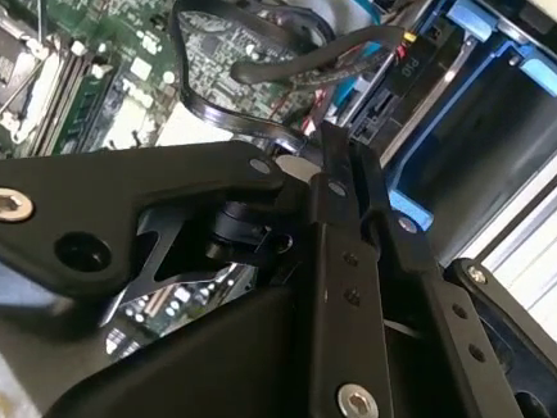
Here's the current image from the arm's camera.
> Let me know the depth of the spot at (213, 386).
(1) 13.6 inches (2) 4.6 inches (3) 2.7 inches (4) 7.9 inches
3
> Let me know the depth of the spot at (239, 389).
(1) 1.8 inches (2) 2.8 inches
2
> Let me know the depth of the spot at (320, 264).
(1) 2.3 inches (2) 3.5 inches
2
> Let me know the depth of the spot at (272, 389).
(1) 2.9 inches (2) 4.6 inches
1
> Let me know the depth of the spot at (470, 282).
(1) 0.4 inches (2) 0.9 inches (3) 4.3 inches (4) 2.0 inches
3
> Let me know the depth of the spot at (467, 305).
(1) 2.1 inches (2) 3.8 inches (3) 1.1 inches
2
